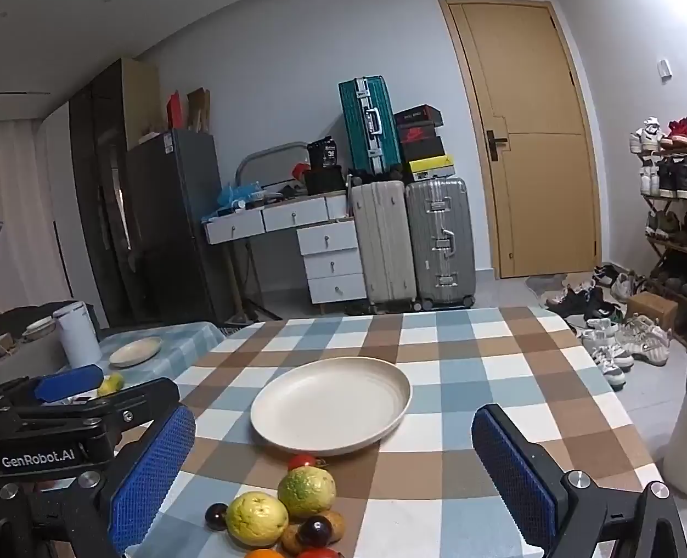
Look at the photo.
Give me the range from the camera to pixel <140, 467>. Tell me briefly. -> Depth: 0.2 feet.
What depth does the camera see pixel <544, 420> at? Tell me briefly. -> Maybe 0.9 feet.
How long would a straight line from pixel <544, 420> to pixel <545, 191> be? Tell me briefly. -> They're about 7.5 feet apart.
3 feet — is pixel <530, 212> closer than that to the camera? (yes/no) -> no
